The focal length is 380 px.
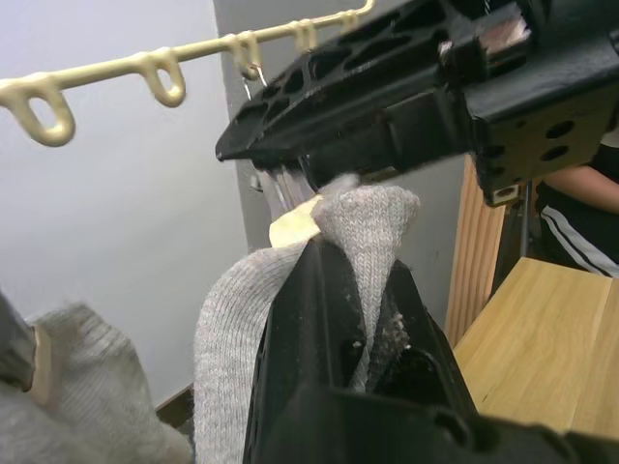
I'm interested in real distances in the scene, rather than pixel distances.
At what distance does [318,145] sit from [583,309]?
17.84 inches

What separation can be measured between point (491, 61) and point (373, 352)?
0.215 feet

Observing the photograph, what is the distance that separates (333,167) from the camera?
11.2 centimetres

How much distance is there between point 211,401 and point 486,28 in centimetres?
9.9

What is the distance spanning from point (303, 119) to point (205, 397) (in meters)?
0.075

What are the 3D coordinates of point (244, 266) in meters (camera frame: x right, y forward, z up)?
(-0.015, 0.093, -0.008)

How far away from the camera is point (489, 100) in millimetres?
81

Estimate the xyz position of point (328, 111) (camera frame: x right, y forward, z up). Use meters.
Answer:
(0.006, 0.103, 0.033)

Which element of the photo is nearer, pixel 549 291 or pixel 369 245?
pixel 369 245

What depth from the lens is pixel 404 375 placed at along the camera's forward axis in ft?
0.202

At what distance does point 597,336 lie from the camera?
37.7cm

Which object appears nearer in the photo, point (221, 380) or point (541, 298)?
point (221, 380)

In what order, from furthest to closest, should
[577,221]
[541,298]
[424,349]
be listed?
[577,221]
[541,298]
[424,349]

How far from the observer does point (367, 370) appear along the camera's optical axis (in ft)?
0.213

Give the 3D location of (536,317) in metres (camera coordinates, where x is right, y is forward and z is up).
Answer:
(0.257, 0.420, -0.096)

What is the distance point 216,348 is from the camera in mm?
84

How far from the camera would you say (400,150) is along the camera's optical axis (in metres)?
0.106

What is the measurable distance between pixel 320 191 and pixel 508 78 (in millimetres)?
55

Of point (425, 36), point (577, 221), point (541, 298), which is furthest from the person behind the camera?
point (577, 221)

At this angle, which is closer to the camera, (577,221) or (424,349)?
(424,349)

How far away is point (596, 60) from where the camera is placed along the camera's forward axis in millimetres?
72

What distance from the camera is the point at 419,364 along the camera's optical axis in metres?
0.061

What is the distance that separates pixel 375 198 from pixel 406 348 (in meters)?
0.030
